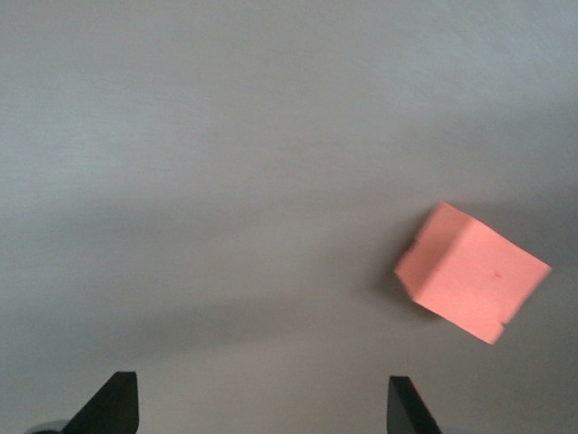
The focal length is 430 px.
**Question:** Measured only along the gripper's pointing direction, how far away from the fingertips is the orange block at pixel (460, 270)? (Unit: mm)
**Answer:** Around 98 millimeters

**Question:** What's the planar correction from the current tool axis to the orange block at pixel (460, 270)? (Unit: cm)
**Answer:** Right: 11.4 centimeters; up: 3.5 centimeters

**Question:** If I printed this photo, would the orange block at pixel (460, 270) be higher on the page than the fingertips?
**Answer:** Yes

